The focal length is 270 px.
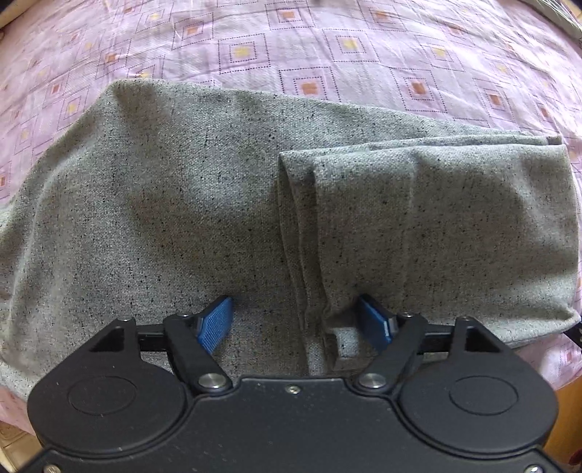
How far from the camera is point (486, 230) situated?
12.5cm

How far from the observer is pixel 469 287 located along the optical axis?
5.34 inches

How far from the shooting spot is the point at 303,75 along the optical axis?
0.510 ft

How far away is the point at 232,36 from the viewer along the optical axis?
15.8cm

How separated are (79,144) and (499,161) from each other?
0.857 feet

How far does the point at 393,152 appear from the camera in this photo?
0.401 ft

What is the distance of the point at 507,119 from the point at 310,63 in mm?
169

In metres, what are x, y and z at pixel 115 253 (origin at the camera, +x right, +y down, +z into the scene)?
(-0.104, 0.007, 0.133)

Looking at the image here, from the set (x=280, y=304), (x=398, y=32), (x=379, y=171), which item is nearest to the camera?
(x=379, y=171)

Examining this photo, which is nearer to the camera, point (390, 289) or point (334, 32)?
point (390, 289)

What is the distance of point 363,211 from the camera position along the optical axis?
0.121 m

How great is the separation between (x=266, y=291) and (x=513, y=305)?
0.159 m

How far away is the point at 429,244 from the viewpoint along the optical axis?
0.424ft

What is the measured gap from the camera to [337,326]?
5.15 inches

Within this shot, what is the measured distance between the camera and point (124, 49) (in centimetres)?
15.9

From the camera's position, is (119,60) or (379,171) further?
(119,60)

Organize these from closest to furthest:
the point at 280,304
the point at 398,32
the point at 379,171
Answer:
the point at 379,171
the point at 280,304
the point at 398,32

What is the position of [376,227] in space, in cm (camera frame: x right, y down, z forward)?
(3.8, -0.6, 12.4)

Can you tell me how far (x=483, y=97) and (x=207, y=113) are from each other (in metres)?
0.209

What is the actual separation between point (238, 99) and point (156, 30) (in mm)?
138

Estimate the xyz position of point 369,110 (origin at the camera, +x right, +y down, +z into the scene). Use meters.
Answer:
(0.044, -0.078, 0.144)

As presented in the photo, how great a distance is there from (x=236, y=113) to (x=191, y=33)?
0.111 meters

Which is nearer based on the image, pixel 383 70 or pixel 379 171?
pixel 379 171
